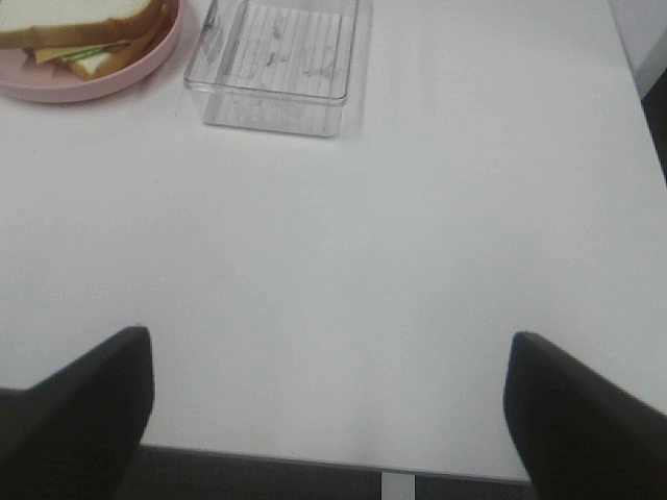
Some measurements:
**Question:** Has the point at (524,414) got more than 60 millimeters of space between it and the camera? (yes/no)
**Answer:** yes

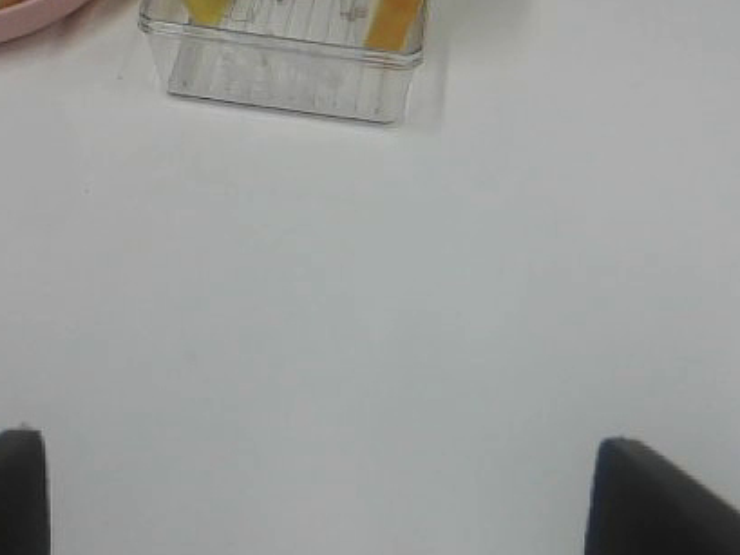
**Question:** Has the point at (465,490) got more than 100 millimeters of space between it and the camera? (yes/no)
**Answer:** yes

